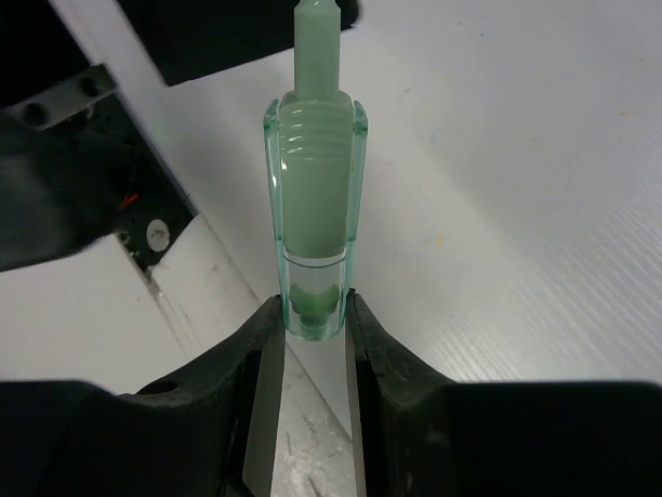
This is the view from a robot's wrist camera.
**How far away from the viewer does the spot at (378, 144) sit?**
The camera is separated from the spot at (378, 144) by 28.2 centimetres.

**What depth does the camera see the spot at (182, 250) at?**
By my estimate, the spot at (182, 250) is 38.2 centimetres from the camera.

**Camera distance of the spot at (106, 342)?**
The camera sees the spot at (106, 342) at a depth of 45.1 centimetres.

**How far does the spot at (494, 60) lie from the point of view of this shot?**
The estimated depth of the spot at (494, 60) from the camera is 24.4 centimetres.

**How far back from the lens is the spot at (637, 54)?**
Measured from the camera, the spot at (637, 54) is 21.1 centimetres away.

